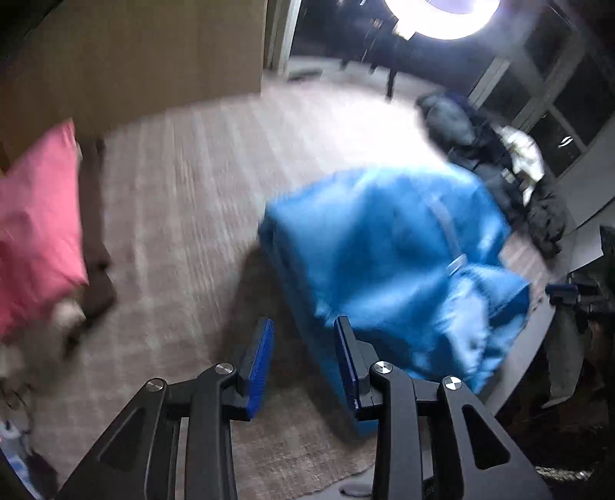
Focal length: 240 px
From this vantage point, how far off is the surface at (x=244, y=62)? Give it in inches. 11.4
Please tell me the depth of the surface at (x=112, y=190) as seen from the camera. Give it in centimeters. 23.5
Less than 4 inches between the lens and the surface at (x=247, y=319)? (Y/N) N.
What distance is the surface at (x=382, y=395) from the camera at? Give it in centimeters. 6.3
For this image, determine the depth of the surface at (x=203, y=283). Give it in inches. 8.8
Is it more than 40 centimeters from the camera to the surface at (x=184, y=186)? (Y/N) N.
